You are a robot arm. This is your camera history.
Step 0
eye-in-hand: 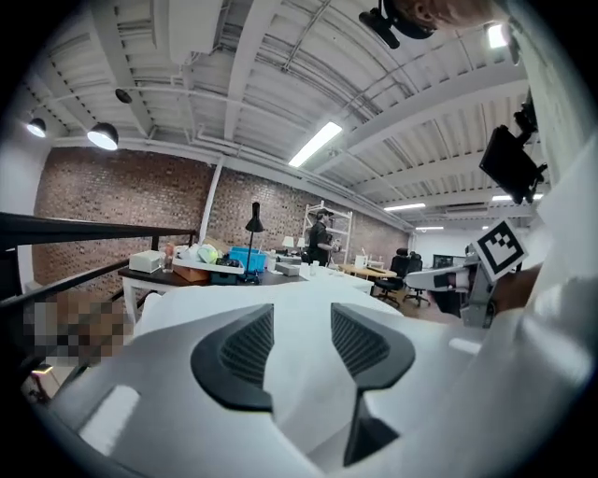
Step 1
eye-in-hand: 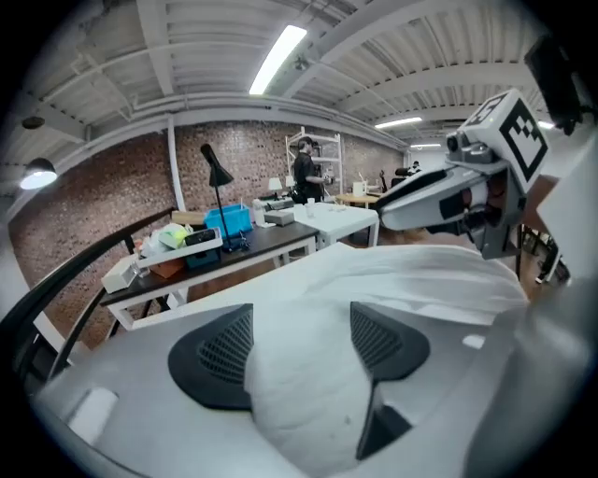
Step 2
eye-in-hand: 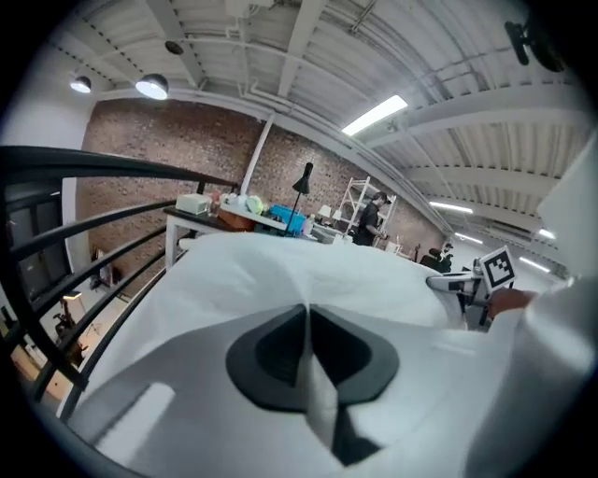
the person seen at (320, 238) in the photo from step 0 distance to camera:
2.08 metres.
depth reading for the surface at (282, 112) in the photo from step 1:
2.40 metres.
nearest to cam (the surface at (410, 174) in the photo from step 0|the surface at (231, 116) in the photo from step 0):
The surface at (231, 116) in the photo from step 0.
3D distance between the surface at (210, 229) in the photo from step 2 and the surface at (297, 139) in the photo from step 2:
2.78 metres.
